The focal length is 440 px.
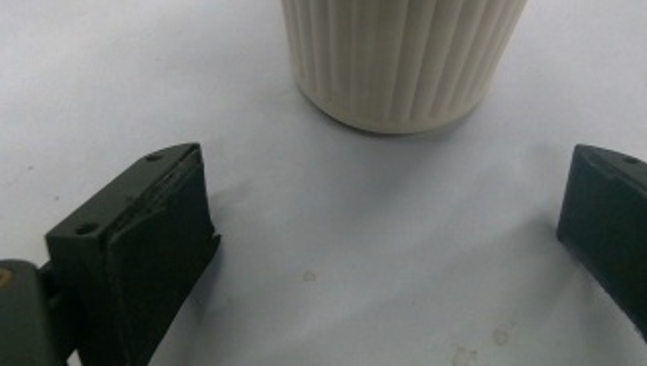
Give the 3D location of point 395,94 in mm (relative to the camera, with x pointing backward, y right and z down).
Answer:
(-97, 16, -20)

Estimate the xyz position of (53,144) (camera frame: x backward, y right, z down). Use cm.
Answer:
(-11.7, -6.9, -1.0)

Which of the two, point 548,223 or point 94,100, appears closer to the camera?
point 548,223

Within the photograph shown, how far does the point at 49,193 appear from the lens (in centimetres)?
11.2

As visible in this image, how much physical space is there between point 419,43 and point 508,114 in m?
0.045

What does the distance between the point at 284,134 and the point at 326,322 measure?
48mm

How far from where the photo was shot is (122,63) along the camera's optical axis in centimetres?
12.8

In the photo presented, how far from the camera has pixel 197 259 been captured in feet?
0.296

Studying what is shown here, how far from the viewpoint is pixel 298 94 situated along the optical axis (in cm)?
12.1

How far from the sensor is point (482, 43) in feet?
0.288

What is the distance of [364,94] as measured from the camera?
3.91 inches

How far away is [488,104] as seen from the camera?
0.381ft

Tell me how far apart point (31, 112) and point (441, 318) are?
117 mm

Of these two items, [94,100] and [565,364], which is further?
[94,100]

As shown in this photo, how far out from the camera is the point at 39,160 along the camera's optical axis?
0.379ft

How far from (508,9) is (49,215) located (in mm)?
112

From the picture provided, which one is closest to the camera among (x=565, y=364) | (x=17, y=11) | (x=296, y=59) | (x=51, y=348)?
(x=51, y=348)

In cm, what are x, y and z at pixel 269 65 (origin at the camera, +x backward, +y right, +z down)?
(-12.5, -1.5, -3.3)

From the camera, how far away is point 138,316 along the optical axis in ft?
0.230

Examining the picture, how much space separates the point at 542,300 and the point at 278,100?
82 mm

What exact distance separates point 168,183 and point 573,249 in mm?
82

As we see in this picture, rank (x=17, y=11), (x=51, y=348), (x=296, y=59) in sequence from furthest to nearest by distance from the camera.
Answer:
(x=17, y=11), (x=296, y=59), (x=51, y=348)

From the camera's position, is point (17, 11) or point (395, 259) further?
point (17, 11)
